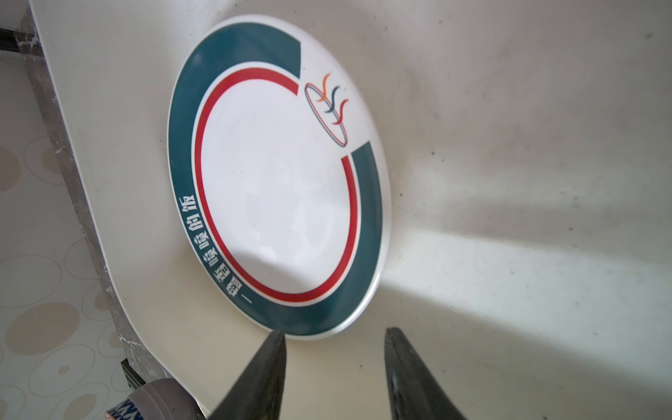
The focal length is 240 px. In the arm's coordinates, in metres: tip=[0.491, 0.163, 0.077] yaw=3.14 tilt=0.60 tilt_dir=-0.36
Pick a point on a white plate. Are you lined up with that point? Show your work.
White plate: pixel (278, 169)
Where the gripper would land if lowered vertically: (366, 299)
Error right in the picture ≈ -0.062 m
Error up in the picture ≈ 0.057 m
Picture right, in the arm's axes = (cos(yaw), sin(yaw)) = (cos(3.14), sin(3.14)) = (-1.000, 0.002)
Picture up, in the arm's axes = (-sin(yaw), cos(yaw)) = (-0.002, -1.000)
Move = error right * picture right + error up * picture up = -0.062 * (-1.000, 0.002) + 0.057 * (-0.002, -1.000) = (0.062, -0.057) m
New position = tip + move = (0.491, 0.163) + (0.062, -0.057) = (0.553, 0.106) m
Length of the move = sqrt(0.062^2 + (-0.057)^2) = 0.084 m
Lined up (within 0.02 m)? 0.084 >= 0.02, so no
